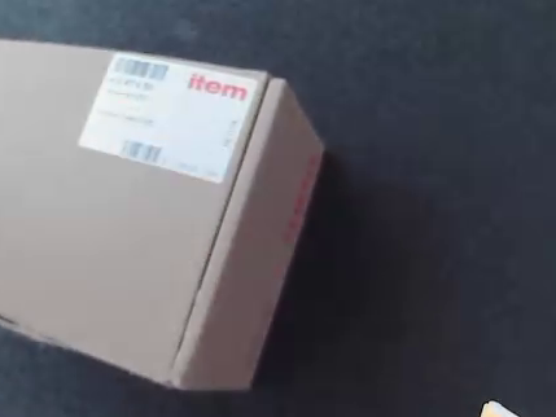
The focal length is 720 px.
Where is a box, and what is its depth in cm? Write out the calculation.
Position in the image: (108, 202)
Opposite edges: (58, 345), (151, 57)
Apparent span = sqrt((151 - 58)^2 + (345 - 57)^2) = 303 px
Physical span: about 12.5 cm
Depth = focal length * physical span / apparent span = 720 * 12.5 / 303 = 29.7 cm
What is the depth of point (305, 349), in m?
0.34
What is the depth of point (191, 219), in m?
0.27
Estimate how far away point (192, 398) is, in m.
0.36
